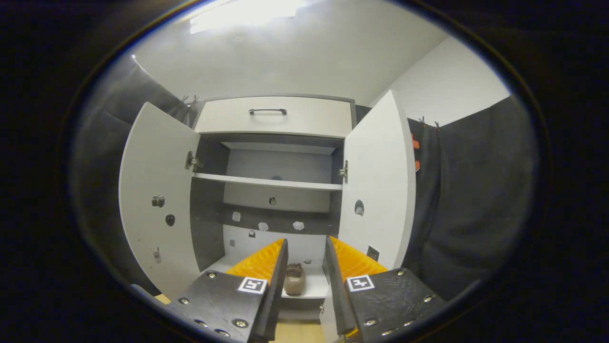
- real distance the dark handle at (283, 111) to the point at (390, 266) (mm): 477
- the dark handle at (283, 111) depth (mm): 416
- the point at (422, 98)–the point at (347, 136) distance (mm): 1573
